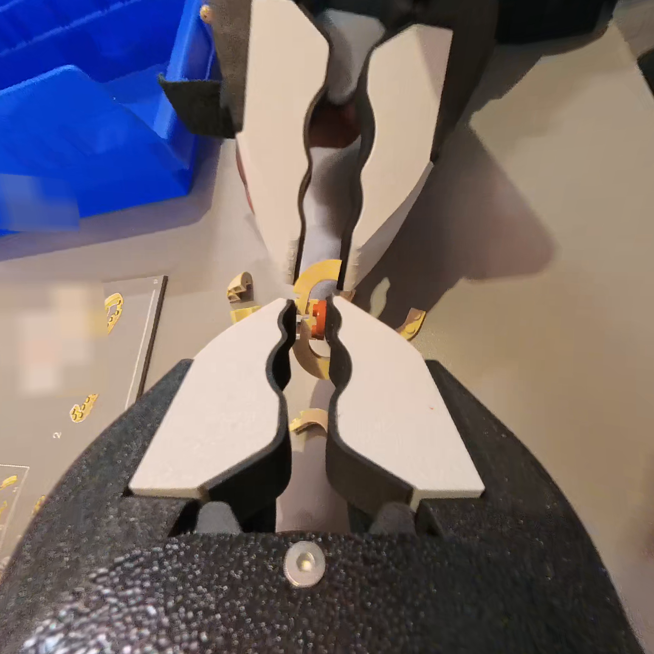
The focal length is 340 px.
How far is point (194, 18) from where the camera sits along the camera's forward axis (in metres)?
0.259

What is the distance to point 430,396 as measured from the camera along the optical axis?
8.4 cm

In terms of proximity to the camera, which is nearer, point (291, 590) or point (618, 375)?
point (291, 590)

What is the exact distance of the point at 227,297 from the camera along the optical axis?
0.212 metres

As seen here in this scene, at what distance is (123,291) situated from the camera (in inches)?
9.38

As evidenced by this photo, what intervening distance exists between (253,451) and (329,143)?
0.154m

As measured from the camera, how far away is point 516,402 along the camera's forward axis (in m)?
0.158

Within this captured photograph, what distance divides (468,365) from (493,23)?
5.14 inches

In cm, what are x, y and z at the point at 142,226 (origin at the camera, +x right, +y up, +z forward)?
(-14.6, 7.8, 26.3)

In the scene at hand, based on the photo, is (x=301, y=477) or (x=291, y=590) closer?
(x=291, y=590)

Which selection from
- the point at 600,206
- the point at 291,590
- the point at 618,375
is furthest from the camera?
the point at 600,206

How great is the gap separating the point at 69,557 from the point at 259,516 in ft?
0.412

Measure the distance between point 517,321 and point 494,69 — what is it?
18.3 centimetres

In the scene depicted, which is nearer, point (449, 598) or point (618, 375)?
point (449, 598)

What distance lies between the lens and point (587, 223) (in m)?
0.182

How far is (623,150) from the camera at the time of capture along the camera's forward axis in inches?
7.58

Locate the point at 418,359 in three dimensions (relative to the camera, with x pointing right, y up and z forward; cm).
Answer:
(2.5, -0.9, 9.6)

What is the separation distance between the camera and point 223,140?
278 mm

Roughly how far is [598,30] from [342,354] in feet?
0.936

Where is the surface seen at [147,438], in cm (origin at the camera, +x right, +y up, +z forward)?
(-3.7, -2.4, 6.9)

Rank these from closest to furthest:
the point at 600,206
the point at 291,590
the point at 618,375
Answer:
the point at 291,590 → the point at 618,375 → the point at 600,206

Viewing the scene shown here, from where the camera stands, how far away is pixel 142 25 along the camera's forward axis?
316mm

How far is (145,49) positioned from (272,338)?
1.299 ft
